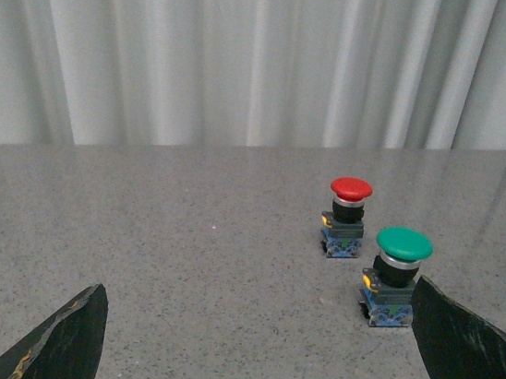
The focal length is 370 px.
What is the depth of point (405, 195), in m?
0.507
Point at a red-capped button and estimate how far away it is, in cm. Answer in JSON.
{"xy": [350, 189], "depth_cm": 34.1}
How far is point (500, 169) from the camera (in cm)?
60.0
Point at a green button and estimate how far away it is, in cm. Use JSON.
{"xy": [403, 242], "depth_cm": 26.6}
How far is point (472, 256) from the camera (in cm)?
38.0
